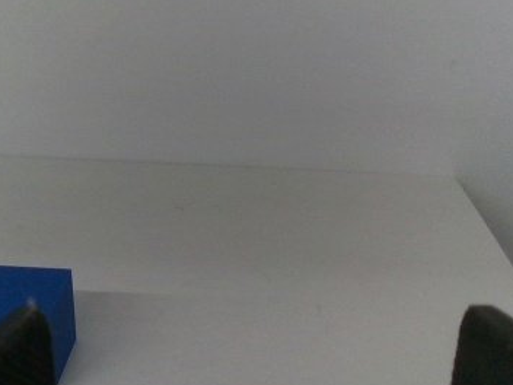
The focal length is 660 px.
find the forward offset of the blue cube from the fingertips along the tool axis Approximately 22.6 centimetres
How far sideways must you move the gripper to be aligned with the blue cube? Left 12.5 centimetres
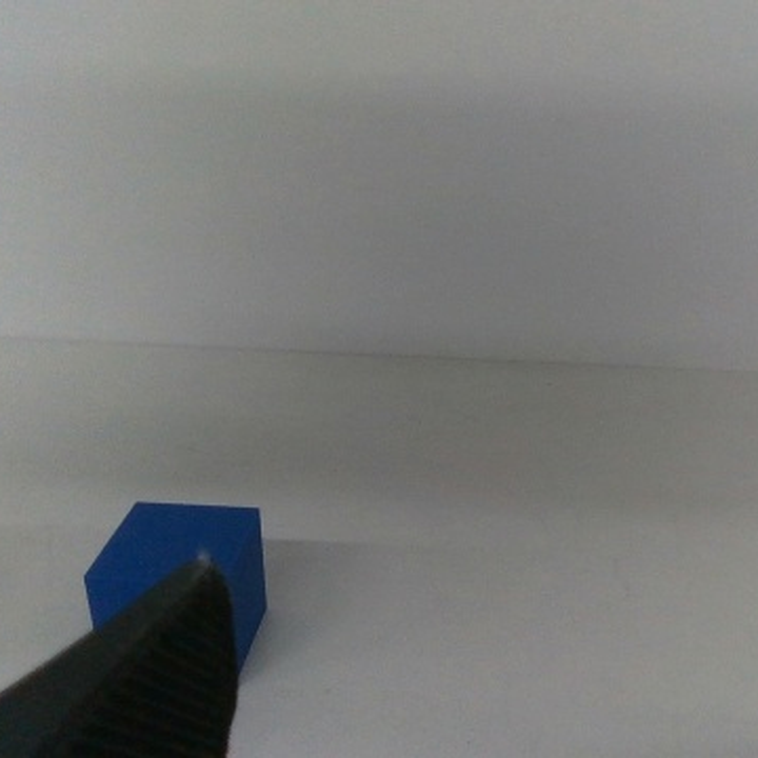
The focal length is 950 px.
find the forward offset of the blue cube from the fingertips along the tool axis Approximately 22.7 centimetres
How far sideways must you move the gripper to be aligned with the blue cube? Left 12.5 centimetres
